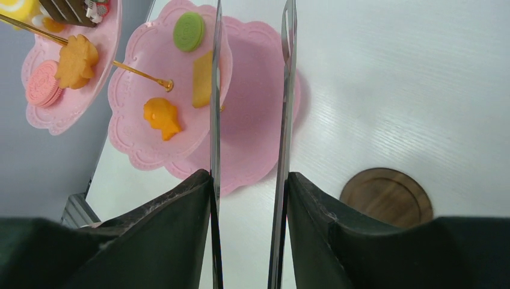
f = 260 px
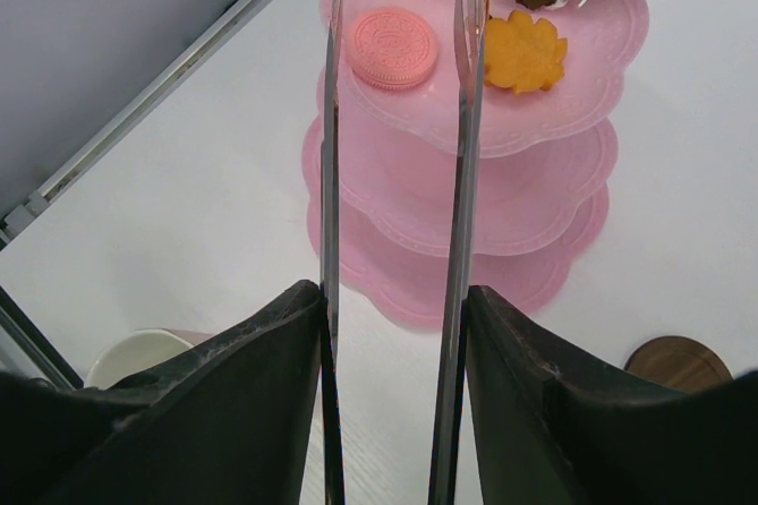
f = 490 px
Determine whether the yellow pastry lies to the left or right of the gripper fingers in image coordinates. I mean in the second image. Right.
